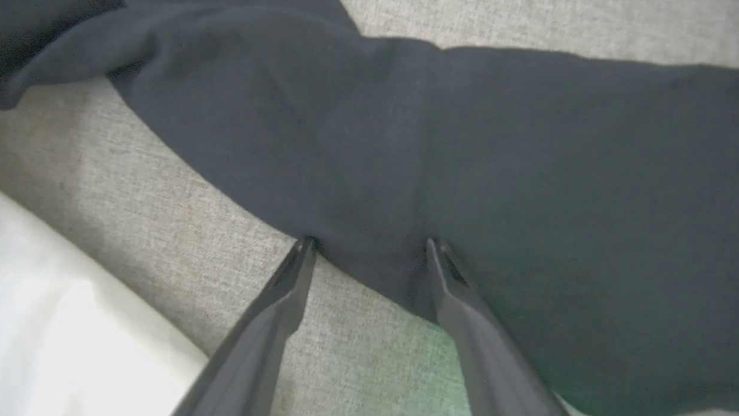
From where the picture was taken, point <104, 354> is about 3.9 inches away.
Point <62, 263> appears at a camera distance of 4.0 inches.
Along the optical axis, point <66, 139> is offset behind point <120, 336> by 0.9 inches.
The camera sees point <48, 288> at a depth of 4.0 inches.
